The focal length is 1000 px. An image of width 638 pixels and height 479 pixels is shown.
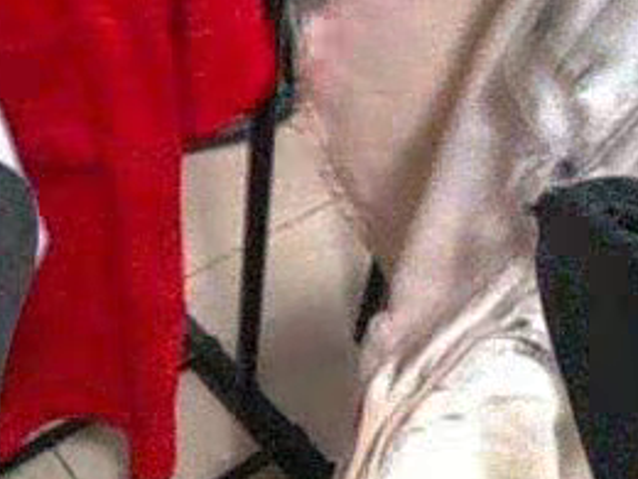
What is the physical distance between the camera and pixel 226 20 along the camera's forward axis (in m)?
0.48

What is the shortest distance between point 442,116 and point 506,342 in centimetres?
9.3

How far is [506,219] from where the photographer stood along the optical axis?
1.223 ft

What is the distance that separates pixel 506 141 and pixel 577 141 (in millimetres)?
28

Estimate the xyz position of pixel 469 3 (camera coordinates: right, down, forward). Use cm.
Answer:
(6.0, -9.4, 40.2)

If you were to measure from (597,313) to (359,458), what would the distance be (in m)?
0.26

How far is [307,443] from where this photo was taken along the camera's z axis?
0.98 metres

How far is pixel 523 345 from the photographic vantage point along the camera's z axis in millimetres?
398

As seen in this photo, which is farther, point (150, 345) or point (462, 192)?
point (150, 345)

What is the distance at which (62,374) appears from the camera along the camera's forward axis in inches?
27.05

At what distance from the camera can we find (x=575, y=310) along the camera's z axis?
9.8cm

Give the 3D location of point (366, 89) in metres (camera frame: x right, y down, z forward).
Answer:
(0.020, -0.065, 0.435)

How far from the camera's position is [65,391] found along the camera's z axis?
2.330ft

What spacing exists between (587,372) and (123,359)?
0.60m

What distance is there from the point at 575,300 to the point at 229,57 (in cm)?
41.2

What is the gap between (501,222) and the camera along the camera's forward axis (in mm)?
374

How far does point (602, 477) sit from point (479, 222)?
286 mm

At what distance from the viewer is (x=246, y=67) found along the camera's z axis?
0.50 metres

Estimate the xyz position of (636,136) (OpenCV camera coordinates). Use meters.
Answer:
(0.106, -0.035, 0.349)
